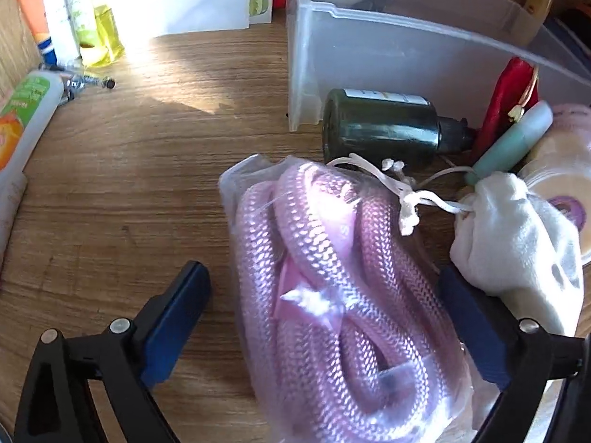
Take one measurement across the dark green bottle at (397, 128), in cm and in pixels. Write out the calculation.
Real size ≈ 3.2 cm
Edge pixels: (394, 159), (401, 94)
Size in the image = √((401 − 394)² + (159 − 94)²) = 65 px
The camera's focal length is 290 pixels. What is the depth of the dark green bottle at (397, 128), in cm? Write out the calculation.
Distance = focal length × real size ÷ size in the image = 290 × 3.2 ÷ 65 = 14.3 cm
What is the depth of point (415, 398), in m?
0.072
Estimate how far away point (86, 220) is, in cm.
11.8
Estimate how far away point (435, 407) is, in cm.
7.2
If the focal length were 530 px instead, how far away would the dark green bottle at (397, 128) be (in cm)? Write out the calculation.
Distance = focal length × real size ÷ size in the image = 530 × 3.2 ÷ 65 = 26.1 cm
